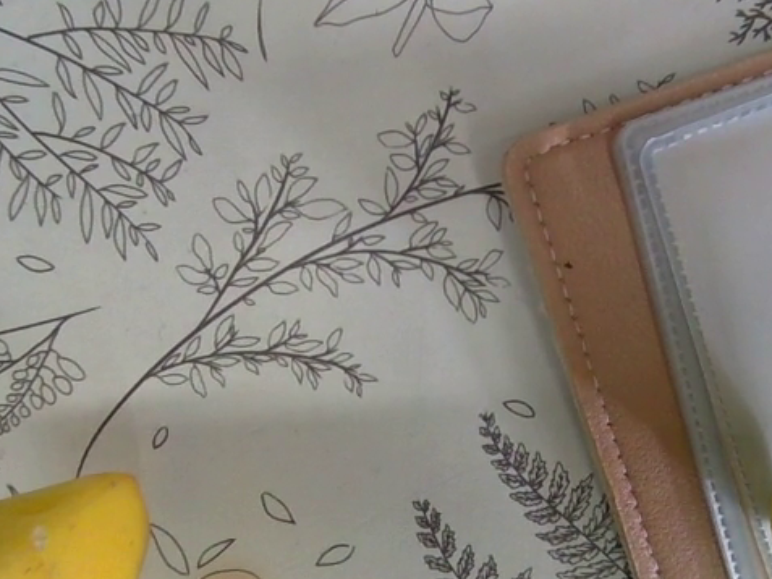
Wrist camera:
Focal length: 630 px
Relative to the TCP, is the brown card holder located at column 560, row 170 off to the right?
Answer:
yes
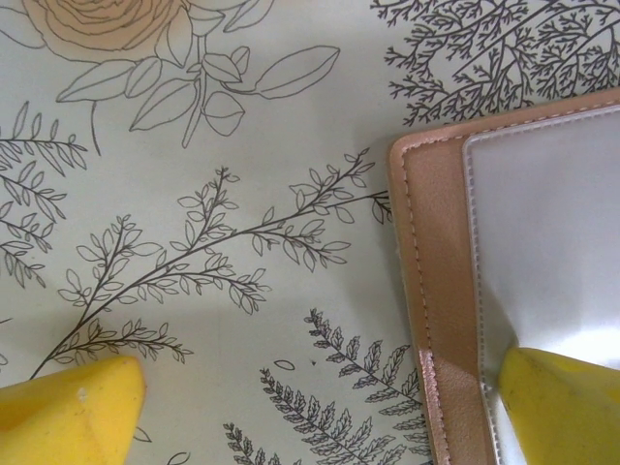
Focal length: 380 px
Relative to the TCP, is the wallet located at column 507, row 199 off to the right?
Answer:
yes
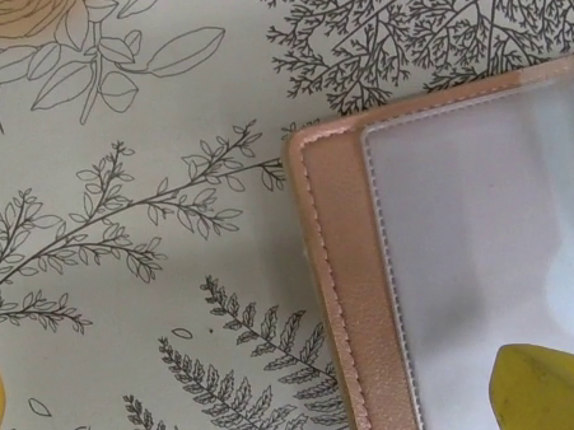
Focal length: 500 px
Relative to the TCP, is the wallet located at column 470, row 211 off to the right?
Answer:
yes
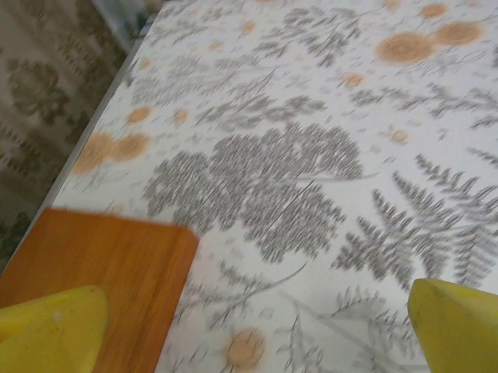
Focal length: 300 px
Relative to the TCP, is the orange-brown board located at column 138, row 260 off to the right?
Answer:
no
